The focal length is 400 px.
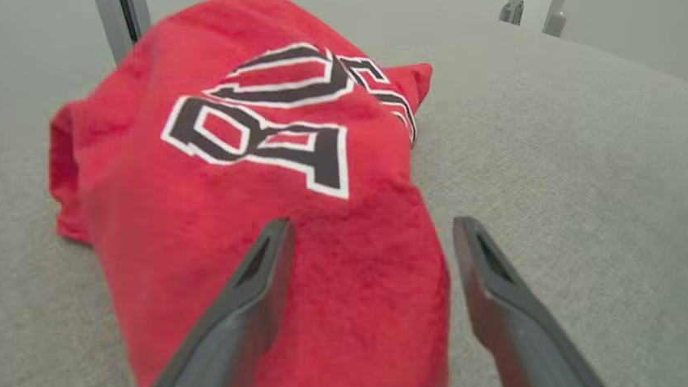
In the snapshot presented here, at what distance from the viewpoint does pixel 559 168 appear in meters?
0.26

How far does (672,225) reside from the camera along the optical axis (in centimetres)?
22.7

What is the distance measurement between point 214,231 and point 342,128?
44mm

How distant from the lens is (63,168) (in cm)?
18.2

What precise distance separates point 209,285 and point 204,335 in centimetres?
3.4

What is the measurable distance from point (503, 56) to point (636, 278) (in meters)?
0.30

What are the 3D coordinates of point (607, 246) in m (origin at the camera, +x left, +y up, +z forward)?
(-0.144, -0.030, 0.210)

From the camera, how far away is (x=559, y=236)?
0.21 meters

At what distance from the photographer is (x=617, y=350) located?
0.17m

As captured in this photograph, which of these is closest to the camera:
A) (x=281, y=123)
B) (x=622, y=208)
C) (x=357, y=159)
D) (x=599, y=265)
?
(x=357, y=159)

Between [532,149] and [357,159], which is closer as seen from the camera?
[357,159]

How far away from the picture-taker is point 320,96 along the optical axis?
0.13 metres

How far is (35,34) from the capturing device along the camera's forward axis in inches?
20.11

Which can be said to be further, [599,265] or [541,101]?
[541,101]

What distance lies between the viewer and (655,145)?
0.946 ft

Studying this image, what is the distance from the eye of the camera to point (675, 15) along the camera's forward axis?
854 mm

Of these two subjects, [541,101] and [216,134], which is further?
[541,101]

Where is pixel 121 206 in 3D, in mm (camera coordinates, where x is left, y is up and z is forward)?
(62, -4, 119)

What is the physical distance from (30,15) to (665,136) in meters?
0.69

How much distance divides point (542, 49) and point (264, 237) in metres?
0.49

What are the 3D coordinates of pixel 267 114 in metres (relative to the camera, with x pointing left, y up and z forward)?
(0.024, 0.025, 0.130)

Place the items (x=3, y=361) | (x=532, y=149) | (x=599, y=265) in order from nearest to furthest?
(x=3, y=361)
(x=599, y=265)
(x=532, y=149)

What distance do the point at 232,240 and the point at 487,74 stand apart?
1.121 feet
